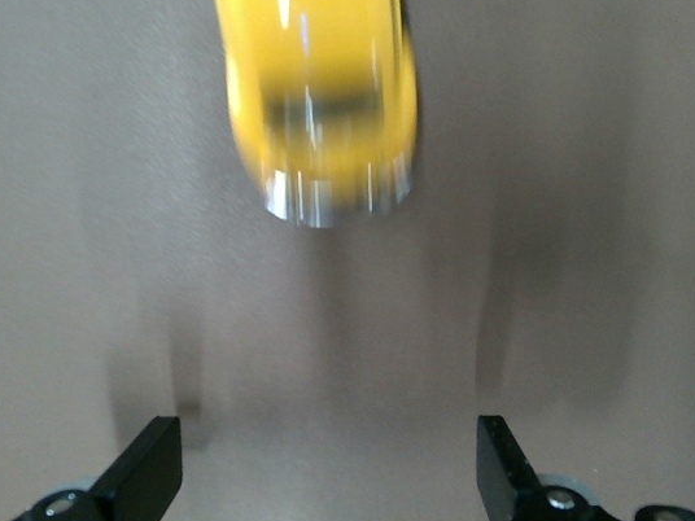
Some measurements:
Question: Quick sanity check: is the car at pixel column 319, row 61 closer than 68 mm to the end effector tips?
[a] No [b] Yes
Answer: [a]

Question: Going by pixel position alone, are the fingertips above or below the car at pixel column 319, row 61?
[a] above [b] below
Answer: [b]

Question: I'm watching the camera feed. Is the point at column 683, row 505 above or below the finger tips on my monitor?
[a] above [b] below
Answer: [b]

